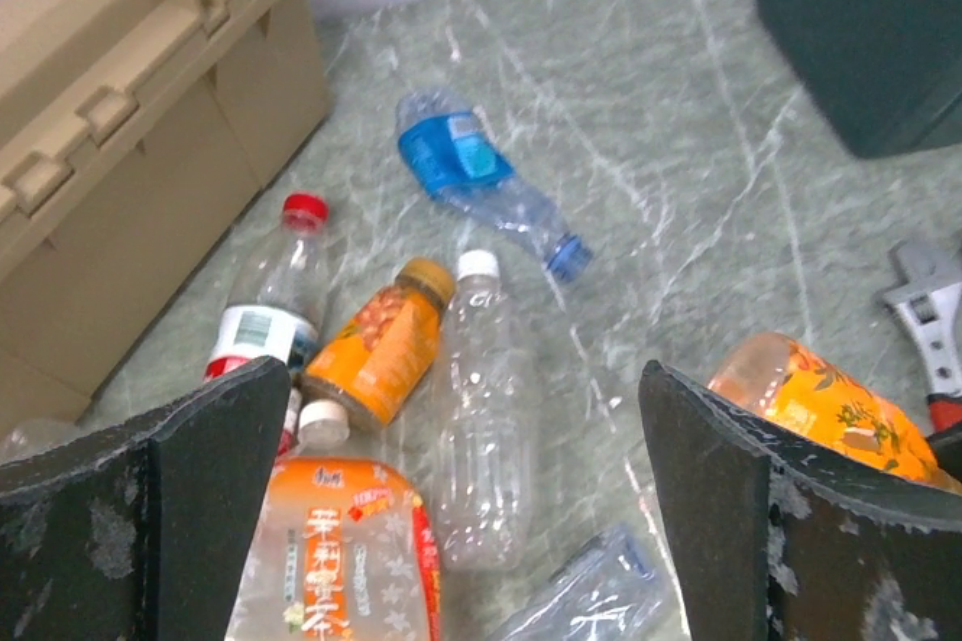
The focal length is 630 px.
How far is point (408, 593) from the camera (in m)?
0.314
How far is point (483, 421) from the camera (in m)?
0.373
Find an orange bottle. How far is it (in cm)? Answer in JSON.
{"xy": [368, 369], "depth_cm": 37.9}
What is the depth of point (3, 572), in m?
0.062
